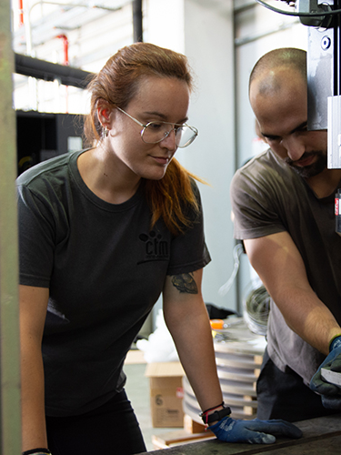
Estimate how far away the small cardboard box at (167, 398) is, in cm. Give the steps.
Edge pixels: (164, 362), (164, 427)
Physical size ~ 37.0 cm
Size in the image = 427 - 362 = 65 px
Focal length ~ 570 px
Depth = focal length * physical size / size in the image = 570 * 37.0 / 65 = 324.5 cm
